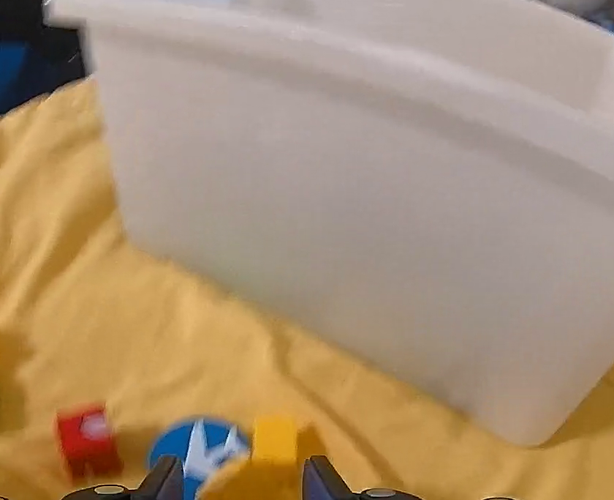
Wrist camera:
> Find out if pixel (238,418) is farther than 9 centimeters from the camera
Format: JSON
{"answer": true}
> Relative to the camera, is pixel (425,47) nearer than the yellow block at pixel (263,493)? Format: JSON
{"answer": false}
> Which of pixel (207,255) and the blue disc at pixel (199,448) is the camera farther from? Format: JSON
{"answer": "pixel (207,255)"}
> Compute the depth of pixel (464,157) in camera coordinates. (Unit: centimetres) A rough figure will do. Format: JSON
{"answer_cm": 14}
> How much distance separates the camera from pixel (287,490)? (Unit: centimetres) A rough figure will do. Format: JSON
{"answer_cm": 15}
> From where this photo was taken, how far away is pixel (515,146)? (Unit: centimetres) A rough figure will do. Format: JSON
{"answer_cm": 13}
